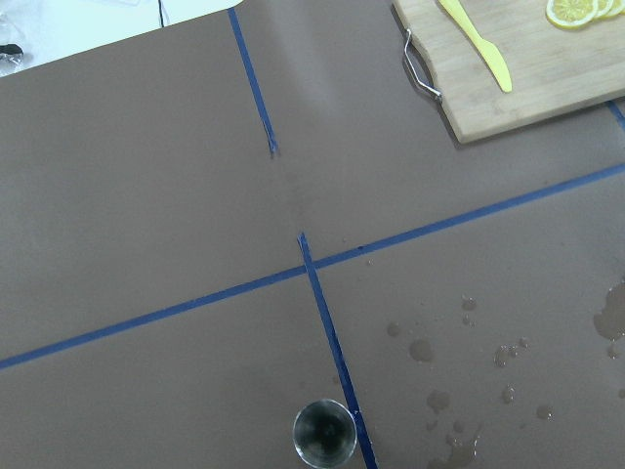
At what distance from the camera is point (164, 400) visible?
1.532 feet

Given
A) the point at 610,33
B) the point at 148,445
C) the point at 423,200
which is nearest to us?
the point at 148,445

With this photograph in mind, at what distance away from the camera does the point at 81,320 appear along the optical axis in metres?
0.505

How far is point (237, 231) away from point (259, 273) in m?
0.058

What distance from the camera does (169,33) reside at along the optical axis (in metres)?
0.638

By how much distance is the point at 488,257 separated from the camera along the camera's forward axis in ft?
1.594

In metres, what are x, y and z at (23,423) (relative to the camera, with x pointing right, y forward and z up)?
(-0.302, 0.472, -0.195)

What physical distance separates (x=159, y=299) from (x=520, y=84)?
0.487m

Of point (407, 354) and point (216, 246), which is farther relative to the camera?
point (216, 246)

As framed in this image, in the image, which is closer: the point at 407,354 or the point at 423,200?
the point at 407,354

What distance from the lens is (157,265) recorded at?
1.702ft

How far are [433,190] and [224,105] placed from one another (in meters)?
0.286

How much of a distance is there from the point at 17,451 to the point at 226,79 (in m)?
0.489

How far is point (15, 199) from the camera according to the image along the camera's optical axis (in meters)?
0.567

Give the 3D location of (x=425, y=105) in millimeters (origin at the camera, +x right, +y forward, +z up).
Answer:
(138, 558, 162)

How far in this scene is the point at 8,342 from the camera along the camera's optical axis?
504 millimetres

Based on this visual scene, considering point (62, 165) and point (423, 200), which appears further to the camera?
point (62, 165)

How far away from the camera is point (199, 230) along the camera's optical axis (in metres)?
0.529

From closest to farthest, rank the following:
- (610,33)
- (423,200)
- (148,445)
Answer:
(148,445) → (423,200) → (610,33)

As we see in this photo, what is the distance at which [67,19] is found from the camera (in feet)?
2.646

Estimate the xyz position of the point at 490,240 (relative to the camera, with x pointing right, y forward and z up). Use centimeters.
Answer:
(19.2, 49.2, -0.4)

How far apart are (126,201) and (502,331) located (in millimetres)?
450

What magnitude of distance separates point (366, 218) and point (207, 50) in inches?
12.94
